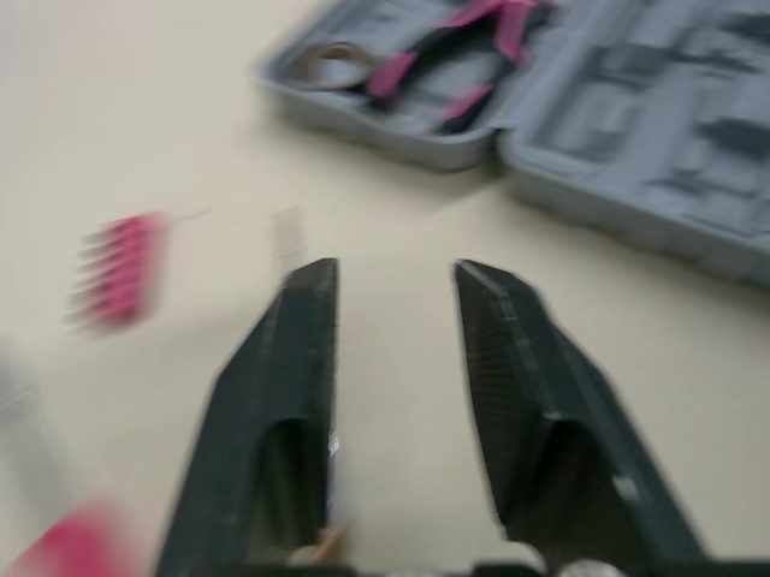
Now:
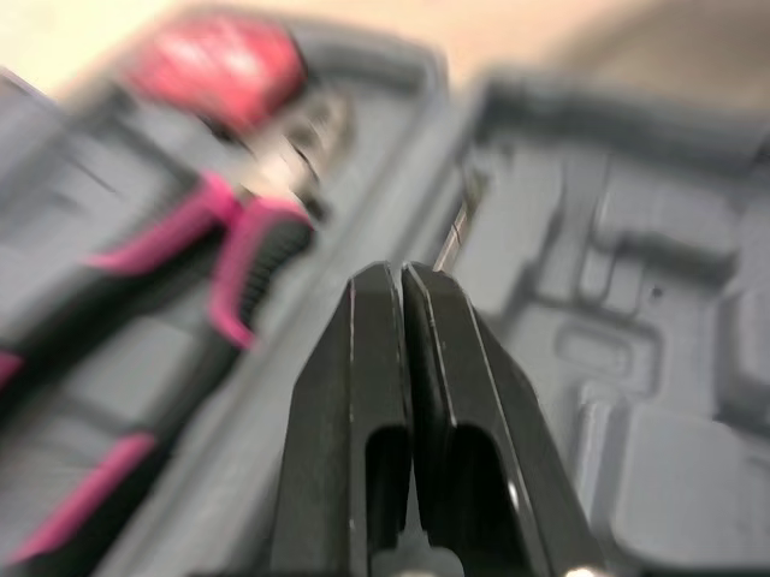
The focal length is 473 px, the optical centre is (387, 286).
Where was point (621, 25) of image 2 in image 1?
out of view
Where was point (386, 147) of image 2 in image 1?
out of view
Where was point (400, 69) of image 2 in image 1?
out of view
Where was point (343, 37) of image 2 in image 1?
out of view
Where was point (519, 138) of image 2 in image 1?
out of view
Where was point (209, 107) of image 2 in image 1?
out of view
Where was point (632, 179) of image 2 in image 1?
out of view
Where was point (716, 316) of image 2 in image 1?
out of view
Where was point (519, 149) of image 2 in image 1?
out of view
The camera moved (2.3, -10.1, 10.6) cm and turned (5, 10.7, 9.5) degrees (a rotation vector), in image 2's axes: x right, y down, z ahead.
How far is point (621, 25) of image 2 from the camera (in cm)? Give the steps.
Match in image 1: out of view, so can't triangulate
Estimated depth ≈ 21.1 cm
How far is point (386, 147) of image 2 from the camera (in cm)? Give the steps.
Match in image 1: out of view, so can't triangulate
Estimated depth ≈ 15.6 cm
